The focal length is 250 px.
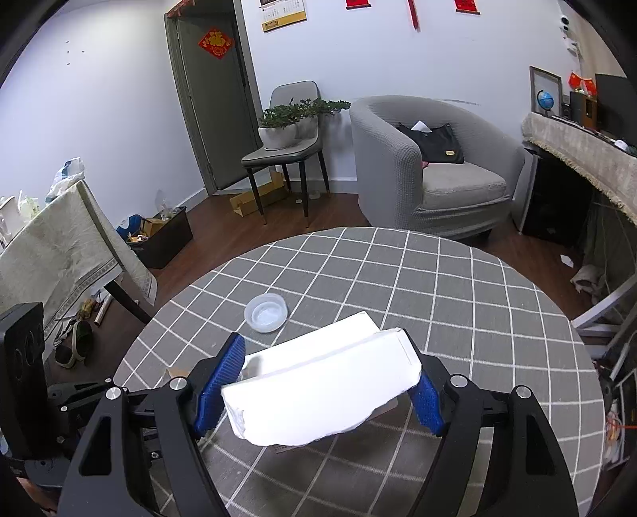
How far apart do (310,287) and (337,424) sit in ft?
0.586

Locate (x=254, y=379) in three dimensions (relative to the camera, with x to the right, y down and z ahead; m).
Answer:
(-0.024, 0.042, 0.084)

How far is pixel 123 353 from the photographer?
82.7cm

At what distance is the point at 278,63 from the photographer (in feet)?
3.857

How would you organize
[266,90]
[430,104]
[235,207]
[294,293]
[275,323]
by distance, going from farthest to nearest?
[235,207] > [266,90] > [430,104] > [294,293] > [275,323]

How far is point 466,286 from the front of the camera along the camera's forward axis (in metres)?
0.211

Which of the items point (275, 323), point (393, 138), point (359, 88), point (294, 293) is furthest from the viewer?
point (359, 88)

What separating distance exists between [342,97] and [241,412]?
5.227 feet

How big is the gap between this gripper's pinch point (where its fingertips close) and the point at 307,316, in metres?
0.090

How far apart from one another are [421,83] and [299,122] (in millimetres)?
756

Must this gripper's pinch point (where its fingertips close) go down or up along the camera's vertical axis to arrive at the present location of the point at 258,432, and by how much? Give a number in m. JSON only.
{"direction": "down", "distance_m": 0.021}

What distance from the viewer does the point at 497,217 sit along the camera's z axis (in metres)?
0.872

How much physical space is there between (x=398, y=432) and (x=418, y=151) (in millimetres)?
726

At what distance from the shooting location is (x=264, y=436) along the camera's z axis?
0.069 m

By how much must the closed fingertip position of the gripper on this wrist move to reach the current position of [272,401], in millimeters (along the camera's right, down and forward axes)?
(-17, 11, -52)

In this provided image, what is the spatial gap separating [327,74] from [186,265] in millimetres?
1440

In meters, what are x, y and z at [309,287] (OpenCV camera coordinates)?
(-0.009, 0.020, 0.247)

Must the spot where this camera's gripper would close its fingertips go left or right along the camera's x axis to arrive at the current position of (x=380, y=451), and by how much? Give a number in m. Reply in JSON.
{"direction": "right", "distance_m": 0.039}

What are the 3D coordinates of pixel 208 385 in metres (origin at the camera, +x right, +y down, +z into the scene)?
(-0.040, 0.043, 0.075)

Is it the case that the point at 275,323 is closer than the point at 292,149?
Yes

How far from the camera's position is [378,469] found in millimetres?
110

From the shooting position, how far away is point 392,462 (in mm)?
112

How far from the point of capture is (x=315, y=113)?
1169 millimetres

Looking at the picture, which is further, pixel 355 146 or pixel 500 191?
pixel 355 146

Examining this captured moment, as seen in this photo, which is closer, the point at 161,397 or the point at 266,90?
the point at 161,397

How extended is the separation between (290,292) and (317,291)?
0.028 meters

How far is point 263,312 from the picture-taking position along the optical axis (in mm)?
222
